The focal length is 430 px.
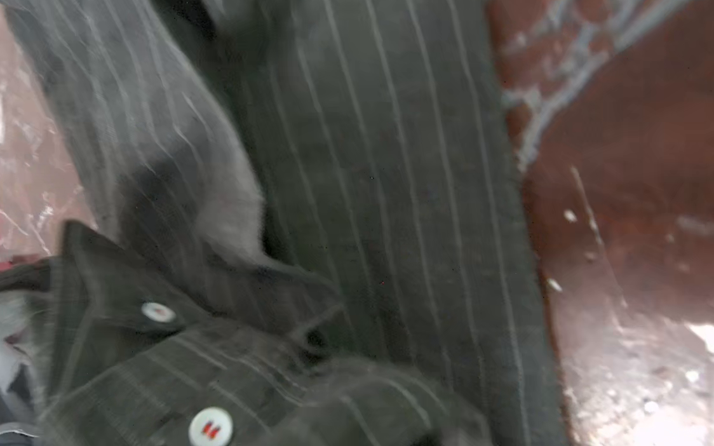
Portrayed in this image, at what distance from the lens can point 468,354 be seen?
0.146 meters

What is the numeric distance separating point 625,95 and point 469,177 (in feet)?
0.124

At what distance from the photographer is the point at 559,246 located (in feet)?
0.426

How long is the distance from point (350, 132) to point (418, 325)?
65mm

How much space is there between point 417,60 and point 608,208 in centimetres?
6.1

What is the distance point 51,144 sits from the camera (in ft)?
0.995

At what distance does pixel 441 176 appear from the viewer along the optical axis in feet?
0.450

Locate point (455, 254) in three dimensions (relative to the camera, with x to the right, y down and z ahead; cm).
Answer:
(2.8, 0.9, 14.1)

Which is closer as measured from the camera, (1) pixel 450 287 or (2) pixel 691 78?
(2) pixel 691 78

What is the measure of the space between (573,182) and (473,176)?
0.92 inches

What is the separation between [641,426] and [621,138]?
7.0 centimetres

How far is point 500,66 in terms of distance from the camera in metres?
0.126

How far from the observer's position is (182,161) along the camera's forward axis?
176 mm

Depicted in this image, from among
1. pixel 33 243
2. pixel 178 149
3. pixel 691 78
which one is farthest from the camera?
pixel 33 243

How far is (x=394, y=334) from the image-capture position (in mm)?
157

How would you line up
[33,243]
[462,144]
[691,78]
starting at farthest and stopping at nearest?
[33,243]
[462,144]
[691,78]

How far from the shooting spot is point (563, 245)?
12.9cm

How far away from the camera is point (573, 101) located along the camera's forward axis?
12.0 centimetres

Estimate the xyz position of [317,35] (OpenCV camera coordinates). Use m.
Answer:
(-0.013, -0.056, 0.137)

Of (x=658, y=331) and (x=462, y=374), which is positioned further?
(x=462, y=374)

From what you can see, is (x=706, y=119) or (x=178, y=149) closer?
(x=706, y=119)

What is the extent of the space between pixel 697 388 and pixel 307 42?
0.133 metres

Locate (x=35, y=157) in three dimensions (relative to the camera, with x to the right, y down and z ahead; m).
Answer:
(-0.286, -0.055, 0.330)
